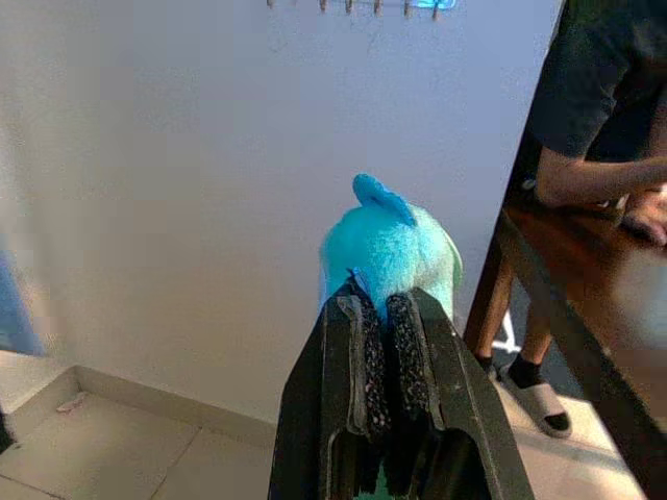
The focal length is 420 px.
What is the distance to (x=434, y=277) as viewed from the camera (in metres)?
0.10

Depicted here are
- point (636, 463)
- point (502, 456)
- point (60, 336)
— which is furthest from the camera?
point (60, 336)

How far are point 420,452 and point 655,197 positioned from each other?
864mm

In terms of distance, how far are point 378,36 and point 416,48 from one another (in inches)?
2.17

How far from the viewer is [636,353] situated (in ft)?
1.27

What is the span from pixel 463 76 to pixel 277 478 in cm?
62.3

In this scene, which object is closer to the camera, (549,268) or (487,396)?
(487,396)

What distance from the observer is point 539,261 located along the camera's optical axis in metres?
0.56

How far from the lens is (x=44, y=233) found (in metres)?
0.88

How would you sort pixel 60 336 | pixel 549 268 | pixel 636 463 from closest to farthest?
1. pixel 636 463
2. pixel 549 268
3. pixel 60 336

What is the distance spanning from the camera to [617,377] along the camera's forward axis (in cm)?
34.9

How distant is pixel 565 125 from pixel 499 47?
0.22 metres

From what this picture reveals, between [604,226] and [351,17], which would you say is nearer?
[351,17]

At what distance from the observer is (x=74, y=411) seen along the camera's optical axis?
1.03 metres

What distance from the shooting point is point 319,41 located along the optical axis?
611mm

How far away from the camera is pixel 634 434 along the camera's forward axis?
0.32m

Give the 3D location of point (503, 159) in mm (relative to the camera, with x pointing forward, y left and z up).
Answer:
(626, -254, 125)

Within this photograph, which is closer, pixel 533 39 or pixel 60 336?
pixel 533 39

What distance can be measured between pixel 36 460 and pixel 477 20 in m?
1.18

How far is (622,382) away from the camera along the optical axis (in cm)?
34.1

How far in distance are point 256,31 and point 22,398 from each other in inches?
36.97

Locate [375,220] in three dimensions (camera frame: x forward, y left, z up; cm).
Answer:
(11.0, -1.1, 0.6)

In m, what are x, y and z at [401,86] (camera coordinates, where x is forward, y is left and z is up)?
(0.612, -0.100, 0.228)
